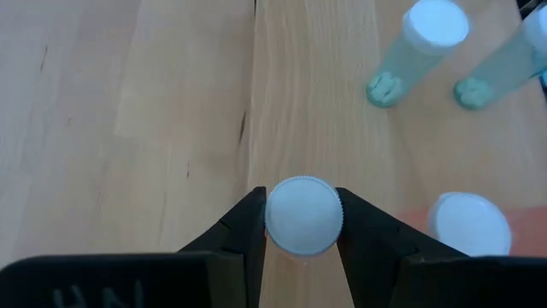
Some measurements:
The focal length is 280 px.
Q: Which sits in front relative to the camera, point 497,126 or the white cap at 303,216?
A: the white cap at 303,216
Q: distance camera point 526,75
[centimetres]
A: 14.1 cm
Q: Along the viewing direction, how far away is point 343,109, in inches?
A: 6.9 in
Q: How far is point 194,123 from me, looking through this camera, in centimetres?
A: 21.4 cm
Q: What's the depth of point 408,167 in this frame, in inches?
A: 6.6 in
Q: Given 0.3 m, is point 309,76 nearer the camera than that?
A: yes
